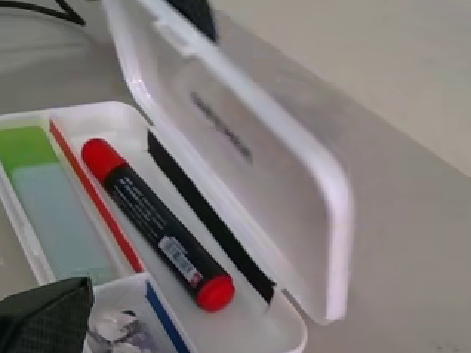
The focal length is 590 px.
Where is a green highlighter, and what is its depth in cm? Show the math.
Pixel: (73, 248)
Edges: (29, 218), (76, 196)
Size in the image = sqrt((76 - 29)^2 + (218 - 196)^2) = 52 px
True size ≈ 2.4 cm
Distance from the camera = focal length * true size / size in the image = 590 * 2.4 / 52 = 27.2 cm
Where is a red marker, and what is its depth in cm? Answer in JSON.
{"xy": [191, 263], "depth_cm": 25.0}
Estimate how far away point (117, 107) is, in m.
0.332
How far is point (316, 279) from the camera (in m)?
0.231
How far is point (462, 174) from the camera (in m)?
0.373
